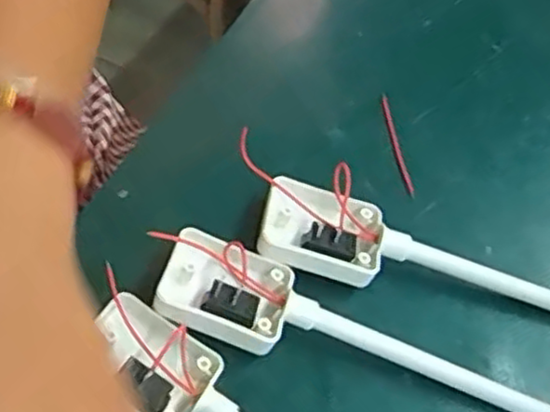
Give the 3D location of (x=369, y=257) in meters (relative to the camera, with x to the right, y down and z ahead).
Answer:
(0.036, 0.020, 0.280)

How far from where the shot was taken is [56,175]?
0.19 meters

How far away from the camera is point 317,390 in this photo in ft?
0.86

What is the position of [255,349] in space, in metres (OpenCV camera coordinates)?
(-0.008, 0.052, 0.256)

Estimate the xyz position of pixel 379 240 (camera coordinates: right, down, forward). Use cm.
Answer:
(4.0, 1.4, 28.4)

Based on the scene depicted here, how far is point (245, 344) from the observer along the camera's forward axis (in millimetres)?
255

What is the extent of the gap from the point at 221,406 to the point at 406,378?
0.07m

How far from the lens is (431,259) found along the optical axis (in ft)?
0.95

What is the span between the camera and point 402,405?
0.878 ft

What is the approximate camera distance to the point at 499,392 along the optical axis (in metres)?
0.27

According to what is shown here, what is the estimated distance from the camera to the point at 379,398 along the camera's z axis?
0.27 meters

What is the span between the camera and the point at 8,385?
0.15 m

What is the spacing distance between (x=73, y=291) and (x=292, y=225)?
5.04 inches

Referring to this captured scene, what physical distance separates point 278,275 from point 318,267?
16 mm

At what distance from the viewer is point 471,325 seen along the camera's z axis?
11.55 inches

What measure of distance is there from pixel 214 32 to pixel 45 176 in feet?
3.17
